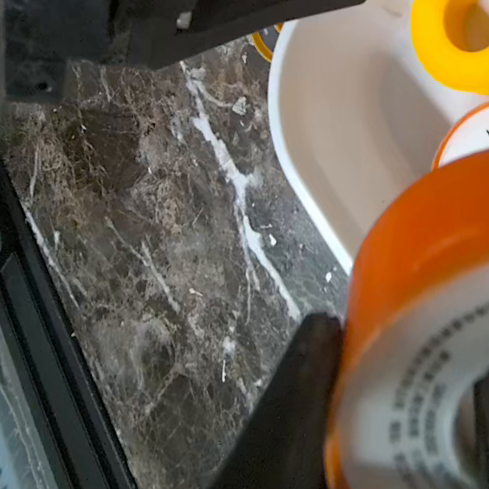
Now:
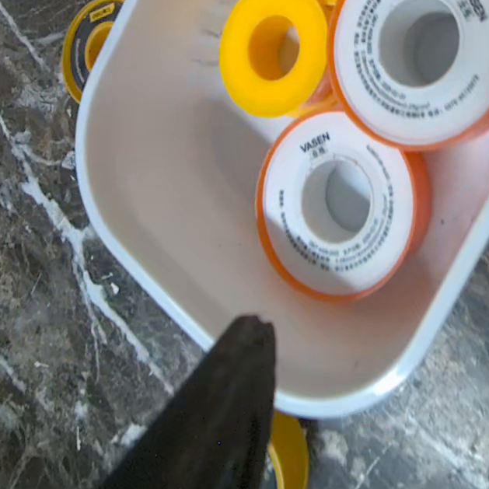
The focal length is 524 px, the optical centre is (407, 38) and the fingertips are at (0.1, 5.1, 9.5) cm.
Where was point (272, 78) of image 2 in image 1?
[466, 50]
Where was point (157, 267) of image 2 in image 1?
[336, 221]
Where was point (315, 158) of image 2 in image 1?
out of view
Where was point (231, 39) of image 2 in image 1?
out of view
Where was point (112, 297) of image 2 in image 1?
[269, 247]
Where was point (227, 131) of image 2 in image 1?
[400, 91]
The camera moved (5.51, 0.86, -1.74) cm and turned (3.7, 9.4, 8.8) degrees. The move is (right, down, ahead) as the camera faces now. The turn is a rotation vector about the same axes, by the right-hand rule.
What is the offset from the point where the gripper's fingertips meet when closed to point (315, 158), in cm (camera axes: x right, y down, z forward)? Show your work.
Same point in image 1: out of view, so can't triangulate
Depth ~ 22.0 cm
Right of the camera ~ -3.9 cm
Down from the camera ~ 4.7 cm
Offset = (right, down, depth) - fingertips = (-3.9, 4.7, 22.0) - (0.1, 5.1, 9.5) = (-4.0, -0.4, 12.5) cm
If I closed now, would that point be between the fingertips? no
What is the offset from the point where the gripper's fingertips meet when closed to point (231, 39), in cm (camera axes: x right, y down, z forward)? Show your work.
Same point in image 1: out of view, so can't triangulate
Depth ~ 24.0 cm
Right of the camera = (x - centre x) * depth / focal length = (231 - 407) * 24.0 / 524 = -8.1 cm
Down from the camera = (y - centre y) * depth / focal length = (39 - 38) * 24.0 / 524 = 0.0 cm
Offset = (right, down, depth) - fingertips = (-8.1, 0.0, 24.0) - (0.1, 5.1, 9.5) = (-8.2, -5.1, 14.5) cm
If I closed now, would that point be between the fingertips? no
